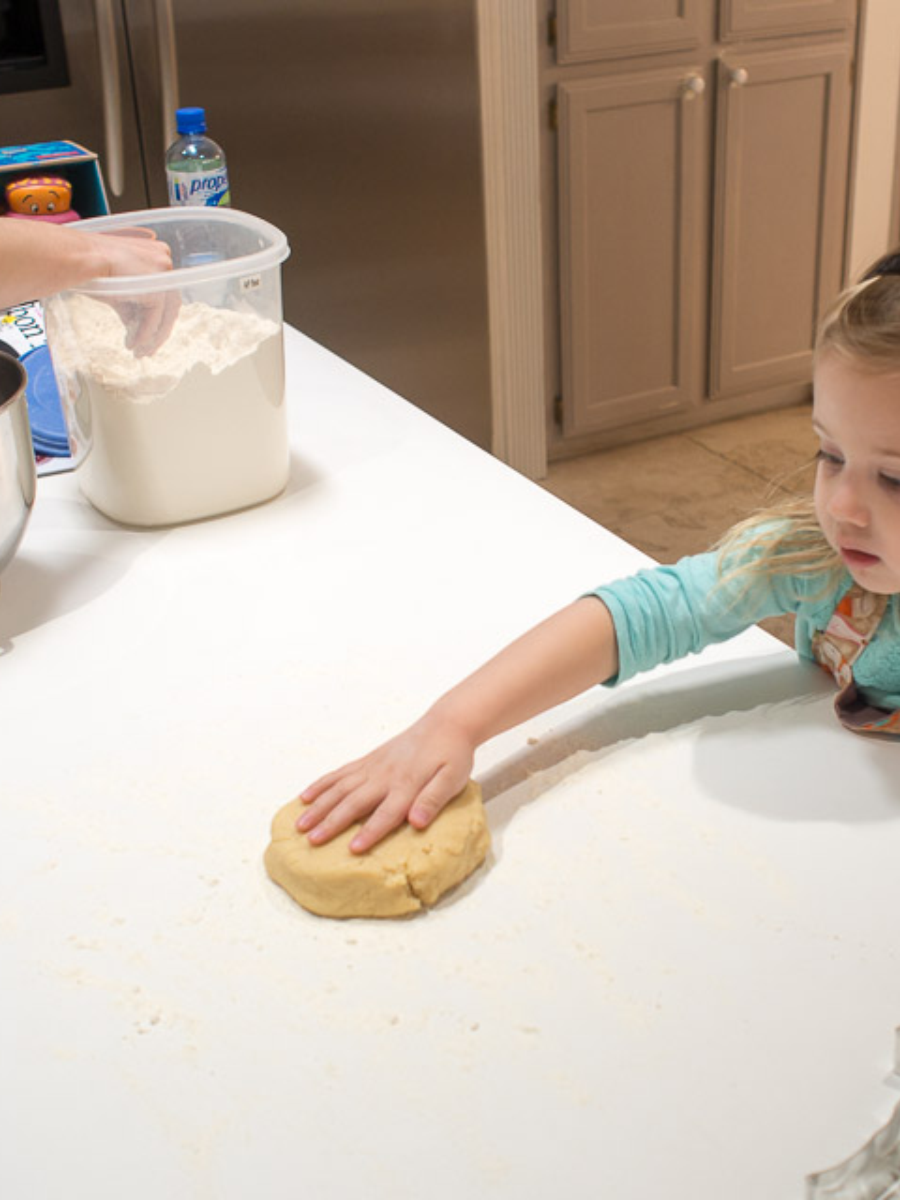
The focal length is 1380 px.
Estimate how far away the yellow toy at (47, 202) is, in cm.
161.9
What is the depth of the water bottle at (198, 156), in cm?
169.3
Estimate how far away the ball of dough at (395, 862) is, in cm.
77.3
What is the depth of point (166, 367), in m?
1.148
